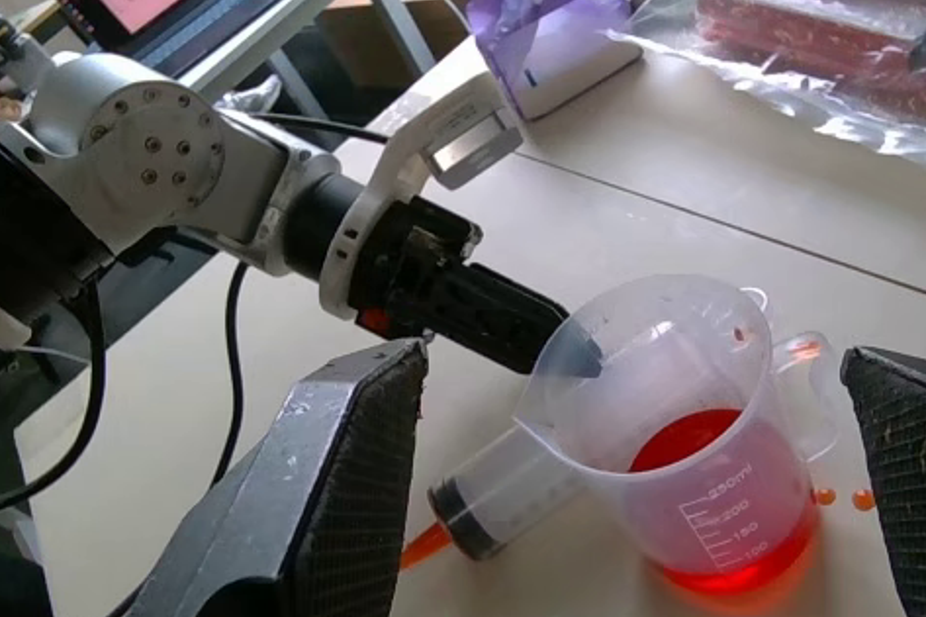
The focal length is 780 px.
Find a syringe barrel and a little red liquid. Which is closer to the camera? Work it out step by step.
Syringe barrel: pixel (513, 480), depth ~ 31.1 cm
Little red liquid: pixel (692, 431), depth ~ 27.2 cm
Compare the depths: 27.2 < 31.1
Answer: little red liquid
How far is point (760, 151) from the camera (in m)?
0.410
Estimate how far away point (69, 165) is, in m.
0.269
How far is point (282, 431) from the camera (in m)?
0.074
